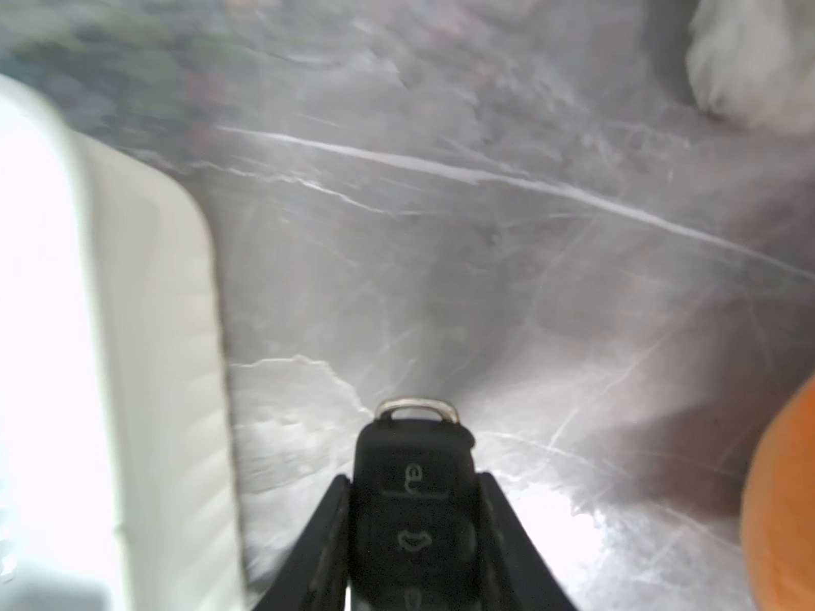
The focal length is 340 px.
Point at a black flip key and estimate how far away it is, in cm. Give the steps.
Location: (413, 491)
Edges: (350, 505), (478, 505)
Apparent size = 478 − 350 = 128 px
Actual size ≈ 3.0 cm
Distance from the camera = focal length × actual size / apparent size = 340 × 3.0 / 128 = 8.0 cm
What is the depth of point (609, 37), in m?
0.129
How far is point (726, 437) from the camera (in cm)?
12.6
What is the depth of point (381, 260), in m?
0.146
